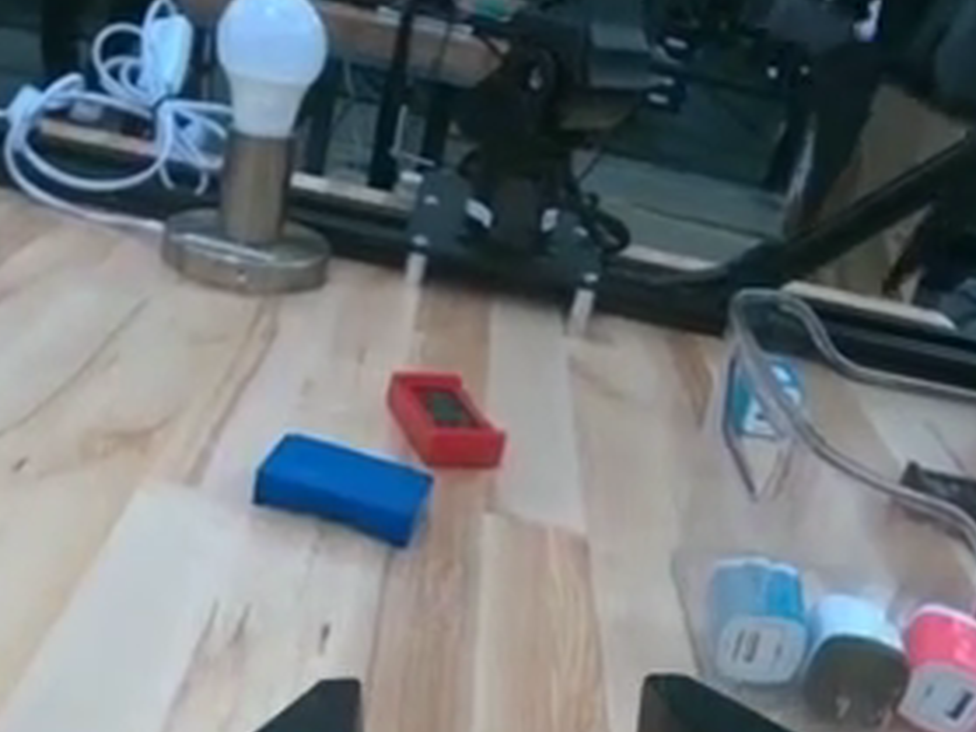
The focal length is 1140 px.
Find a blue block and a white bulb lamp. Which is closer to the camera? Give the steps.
Blue block: pixel (323, 481), depth ≈ 43.2 cm
White bulb lamp: pixel (239, 250), depth ≈ 65.1 cm
Depths: 43.2 < 65.1
Closer: blue block
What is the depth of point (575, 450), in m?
0.54
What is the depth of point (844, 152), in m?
0.53
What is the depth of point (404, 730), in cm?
33.9
